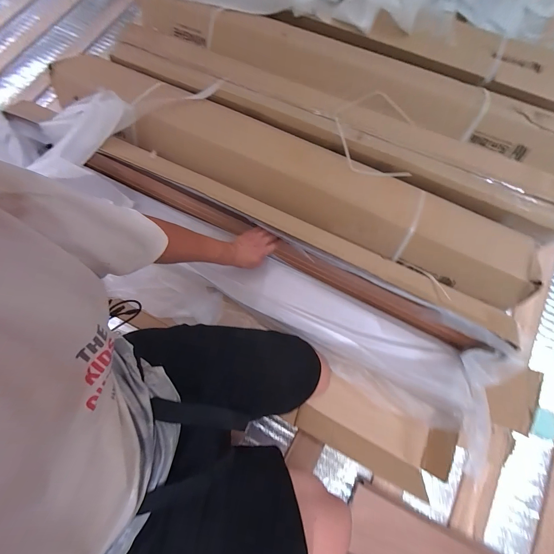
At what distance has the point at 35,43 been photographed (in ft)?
3.568

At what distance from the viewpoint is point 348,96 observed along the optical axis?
29.53 inches

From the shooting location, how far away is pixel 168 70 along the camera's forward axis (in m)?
0.844

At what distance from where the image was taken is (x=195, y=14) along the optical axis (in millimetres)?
850

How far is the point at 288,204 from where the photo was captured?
28.78 inches

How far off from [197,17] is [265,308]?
972 mm

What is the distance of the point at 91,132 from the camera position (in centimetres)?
72.1

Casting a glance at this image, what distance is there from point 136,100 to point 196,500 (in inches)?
39.58

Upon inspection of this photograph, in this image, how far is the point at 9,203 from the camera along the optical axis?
218mm

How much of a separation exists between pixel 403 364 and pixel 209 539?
534 mm

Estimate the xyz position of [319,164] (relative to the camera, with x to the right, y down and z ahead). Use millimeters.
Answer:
(122, -321, 748)

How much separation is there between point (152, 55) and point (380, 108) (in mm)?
755

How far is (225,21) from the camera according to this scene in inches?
33.11

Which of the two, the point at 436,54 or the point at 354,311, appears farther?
the point at 436,54

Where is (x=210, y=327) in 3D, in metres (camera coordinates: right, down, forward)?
(-0.151, 0.114, 0.623)

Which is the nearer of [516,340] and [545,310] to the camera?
[516,340]

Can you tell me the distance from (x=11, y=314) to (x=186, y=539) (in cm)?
42.9

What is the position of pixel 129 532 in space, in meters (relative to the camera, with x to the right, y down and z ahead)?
(-0.211, 0.366, 0.406)

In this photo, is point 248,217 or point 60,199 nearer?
point 60,199

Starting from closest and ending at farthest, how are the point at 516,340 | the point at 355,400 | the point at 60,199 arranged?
the point at 60,199 → the point at 516,340 → the point at 355,400

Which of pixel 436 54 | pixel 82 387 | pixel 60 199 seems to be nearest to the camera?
pixel 60 199

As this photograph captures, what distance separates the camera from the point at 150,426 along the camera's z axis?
42.3 centimetres

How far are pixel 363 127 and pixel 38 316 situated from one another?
2.745 feet
